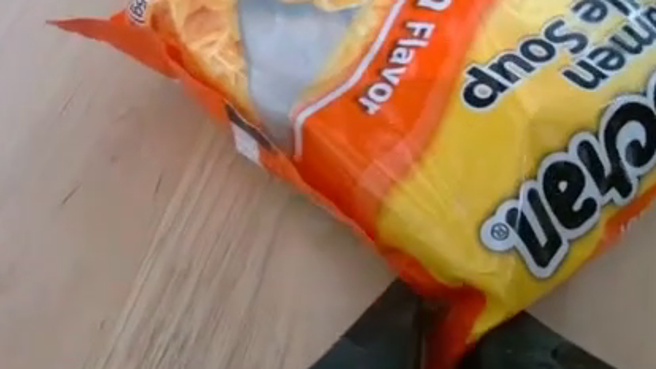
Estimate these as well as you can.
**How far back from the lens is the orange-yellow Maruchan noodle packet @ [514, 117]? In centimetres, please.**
8.4 centimetres

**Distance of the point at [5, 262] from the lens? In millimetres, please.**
122 millimetres

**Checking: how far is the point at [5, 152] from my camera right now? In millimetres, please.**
136 millimetres

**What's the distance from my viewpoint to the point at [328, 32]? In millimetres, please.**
99 millimetres

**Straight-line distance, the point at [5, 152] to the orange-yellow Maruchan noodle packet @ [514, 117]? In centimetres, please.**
12.2 centimetres

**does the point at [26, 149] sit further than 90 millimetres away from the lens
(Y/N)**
Y

